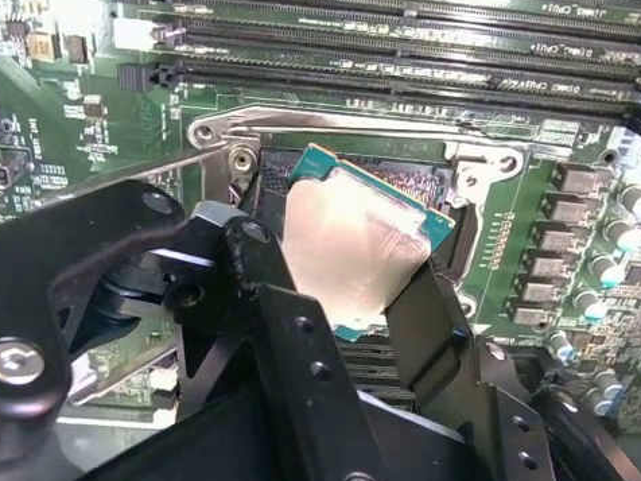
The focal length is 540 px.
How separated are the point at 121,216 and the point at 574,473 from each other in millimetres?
98

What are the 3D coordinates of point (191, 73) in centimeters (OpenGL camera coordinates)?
(-3.6, 4.6, -15.1)

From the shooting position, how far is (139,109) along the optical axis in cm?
15.8

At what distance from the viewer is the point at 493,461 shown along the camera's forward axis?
0.08 metres

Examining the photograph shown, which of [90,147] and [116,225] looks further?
[90,147]

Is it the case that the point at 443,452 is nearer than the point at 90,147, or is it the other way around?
the point at 443,452

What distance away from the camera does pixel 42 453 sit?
0.196 feet

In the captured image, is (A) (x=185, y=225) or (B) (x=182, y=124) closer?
(A) (x=185, y=225)

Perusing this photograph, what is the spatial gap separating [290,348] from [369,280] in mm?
73

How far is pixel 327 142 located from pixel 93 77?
7.0 cm

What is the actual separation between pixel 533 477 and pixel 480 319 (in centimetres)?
12.2

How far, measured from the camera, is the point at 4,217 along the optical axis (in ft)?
0.57

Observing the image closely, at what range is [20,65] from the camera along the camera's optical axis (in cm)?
15.1

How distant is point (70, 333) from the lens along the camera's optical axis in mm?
86

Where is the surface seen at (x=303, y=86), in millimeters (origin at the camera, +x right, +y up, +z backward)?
(-5, 43, -154)

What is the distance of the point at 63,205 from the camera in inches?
3.52

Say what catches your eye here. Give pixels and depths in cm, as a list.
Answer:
- cpu [346,227]: 13.9 cm

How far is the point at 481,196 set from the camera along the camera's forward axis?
0.553 ft
